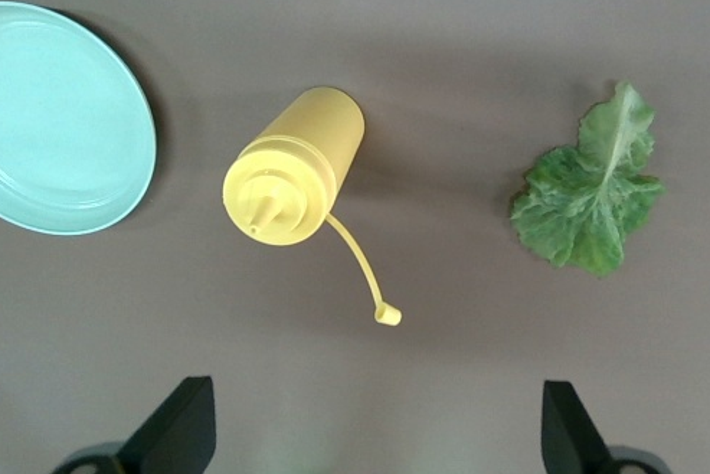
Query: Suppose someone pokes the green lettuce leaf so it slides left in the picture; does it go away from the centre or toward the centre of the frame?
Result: toward the centre
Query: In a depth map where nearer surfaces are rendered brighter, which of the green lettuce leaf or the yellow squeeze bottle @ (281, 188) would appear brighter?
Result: the yellow squeeze bottle
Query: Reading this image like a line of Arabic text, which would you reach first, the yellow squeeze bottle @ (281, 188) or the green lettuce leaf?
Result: the green lettuce leaf
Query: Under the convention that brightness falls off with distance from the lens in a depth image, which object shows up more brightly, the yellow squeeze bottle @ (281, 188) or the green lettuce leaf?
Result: the yellow squeeze bottle
